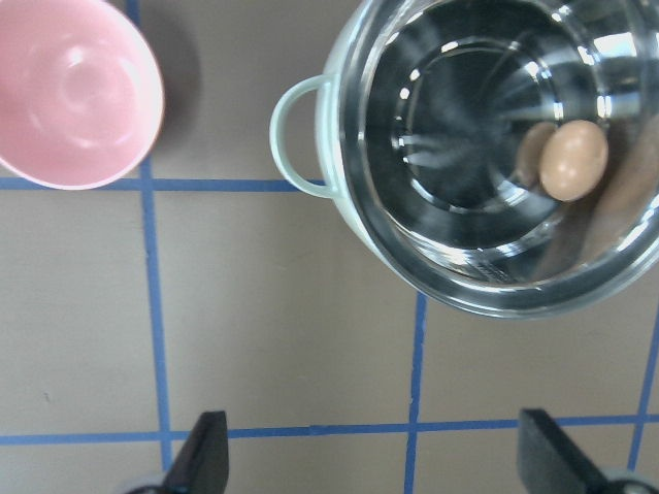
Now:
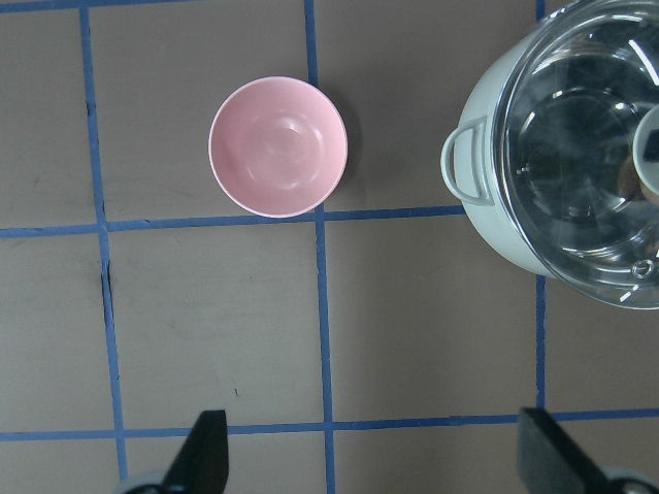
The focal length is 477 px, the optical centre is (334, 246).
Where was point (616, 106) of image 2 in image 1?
[525, 67]
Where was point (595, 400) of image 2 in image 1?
[474, 409]
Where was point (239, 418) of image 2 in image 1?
[53, 425]
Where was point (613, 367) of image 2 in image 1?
[496, 375]
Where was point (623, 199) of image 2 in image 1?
[521, 189]
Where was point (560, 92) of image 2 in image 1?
[453, 44]
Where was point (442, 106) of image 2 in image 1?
[311, 49]
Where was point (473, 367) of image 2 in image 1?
[339, 372]
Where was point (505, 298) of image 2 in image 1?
[380, 295]
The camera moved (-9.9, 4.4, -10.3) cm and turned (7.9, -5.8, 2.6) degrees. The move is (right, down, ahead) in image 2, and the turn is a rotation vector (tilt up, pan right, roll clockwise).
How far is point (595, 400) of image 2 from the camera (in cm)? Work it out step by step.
In image 1: (474, 409)
Lens distortion: small
Without the rotation = (474, 409) rotated by (-7.9, 5.8, -2.6) degrees = (548, 486)
Shift in y = 486 - 400 = 86 px
Pixels from centre = 486 - 246 = 240 px
Depth = (focal length × move down - pixels from centre × move ahead) / shift = (477 × 4.4 - 240 × (-10.3)) / 86 = (2098.8 - (-2472)) / 86 = 4570.8 / 86 = 53.1 cm
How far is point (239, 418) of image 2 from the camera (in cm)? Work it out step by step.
In image 1: (53, 425)
Lens distortion: small
Without the rotation = (53, 425) rotated by (-7.9, 5.8, -2.6) degrees = (109, 505)
Shift in x = 109 - 239 = -130 px
Pixels from centre = 109 - 334 = -225 px
Depth = (focal length × move right - pixels from centre × move ahead) / shift = (477 × (-9.9) - (-225) × (-10.3)) / (-130) = (-4722.3 - 2317.5) / (-130) = -7039.8 / (-130) = 54.2 cm
